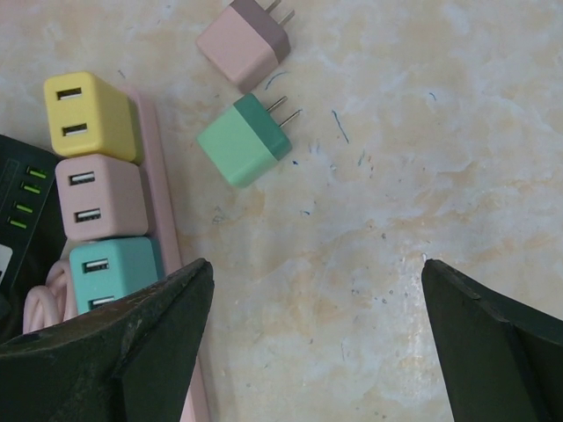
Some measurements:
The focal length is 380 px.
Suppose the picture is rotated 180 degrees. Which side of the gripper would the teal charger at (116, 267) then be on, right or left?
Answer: right
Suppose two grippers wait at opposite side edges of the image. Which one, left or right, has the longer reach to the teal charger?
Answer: right
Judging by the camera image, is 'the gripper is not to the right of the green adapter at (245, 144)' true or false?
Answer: false
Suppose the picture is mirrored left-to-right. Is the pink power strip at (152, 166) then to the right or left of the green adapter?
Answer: right
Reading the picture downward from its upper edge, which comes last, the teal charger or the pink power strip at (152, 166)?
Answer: the teal charger
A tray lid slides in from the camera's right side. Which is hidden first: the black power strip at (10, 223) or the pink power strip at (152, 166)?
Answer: the pink power strip
